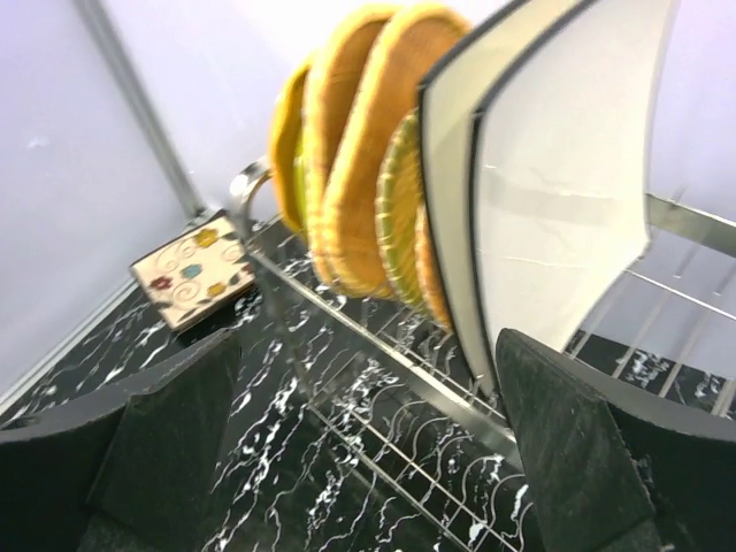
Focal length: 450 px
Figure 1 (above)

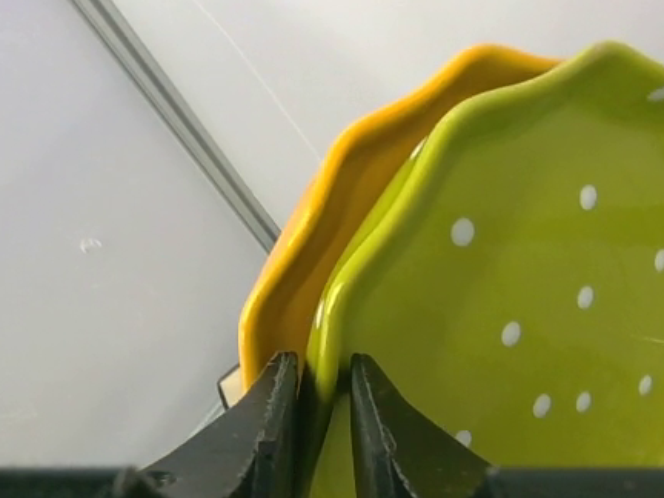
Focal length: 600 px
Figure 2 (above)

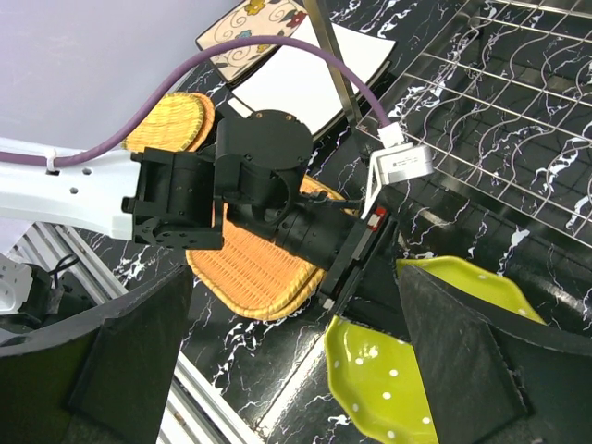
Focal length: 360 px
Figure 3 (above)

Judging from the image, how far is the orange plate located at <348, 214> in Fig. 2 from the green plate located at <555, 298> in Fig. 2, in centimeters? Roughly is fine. About 7 centimetres.
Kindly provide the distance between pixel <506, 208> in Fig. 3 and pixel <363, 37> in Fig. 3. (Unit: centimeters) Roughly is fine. About 36 centimetres.
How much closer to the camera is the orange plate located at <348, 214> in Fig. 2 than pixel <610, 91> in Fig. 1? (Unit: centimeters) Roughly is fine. 10 centimetres.
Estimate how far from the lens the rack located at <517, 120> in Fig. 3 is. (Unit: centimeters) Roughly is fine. About 46 centimetres.
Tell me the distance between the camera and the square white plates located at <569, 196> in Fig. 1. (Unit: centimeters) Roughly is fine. About 26 centimetres.
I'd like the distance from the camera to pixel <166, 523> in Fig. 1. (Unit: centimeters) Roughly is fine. About 9 centimetres.
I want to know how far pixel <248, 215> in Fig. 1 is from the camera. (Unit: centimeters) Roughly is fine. About 37 centimetres.
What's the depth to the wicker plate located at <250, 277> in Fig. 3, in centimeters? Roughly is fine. About 48 centimetres.
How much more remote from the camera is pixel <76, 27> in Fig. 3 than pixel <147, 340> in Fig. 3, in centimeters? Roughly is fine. About 58 centimetres.
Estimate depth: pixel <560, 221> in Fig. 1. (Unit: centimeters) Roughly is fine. About 26 centimetres.
